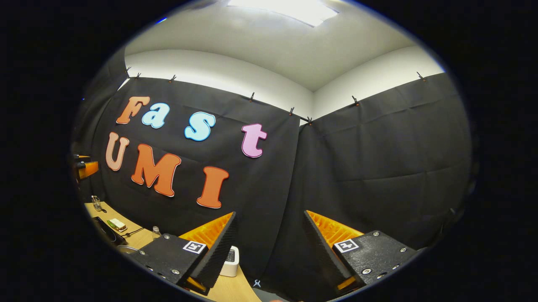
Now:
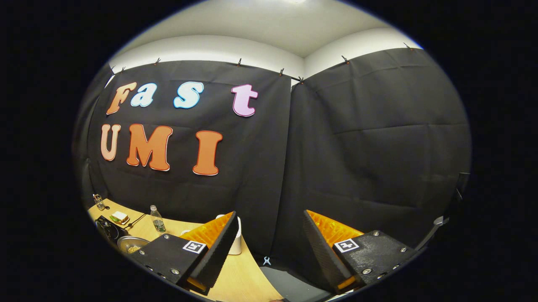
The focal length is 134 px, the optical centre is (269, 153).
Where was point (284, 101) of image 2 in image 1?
[291, 143]
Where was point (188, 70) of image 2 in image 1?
[202, 97]
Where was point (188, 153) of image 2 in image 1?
[194, 185]
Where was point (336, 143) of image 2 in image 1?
[337, 190]
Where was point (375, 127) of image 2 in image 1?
[375, 177]
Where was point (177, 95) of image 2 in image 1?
[189, 125]
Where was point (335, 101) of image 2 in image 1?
[340, 148]
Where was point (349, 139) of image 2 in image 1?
[349, 187]
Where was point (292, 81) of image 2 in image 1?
[301, 121]
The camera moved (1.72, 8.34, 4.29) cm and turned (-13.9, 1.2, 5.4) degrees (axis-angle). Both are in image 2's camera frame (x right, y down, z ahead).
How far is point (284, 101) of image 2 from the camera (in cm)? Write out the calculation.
In image 1: (291, 143)
Lens distortion: too large to triangulate
Depth by eye ≈ 85.2 cm
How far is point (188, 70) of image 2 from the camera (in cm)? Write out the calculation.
In image 1: (202, 97)
Lens distortion: too large to triangulate
Depth by eye ≈ 61.4 cm
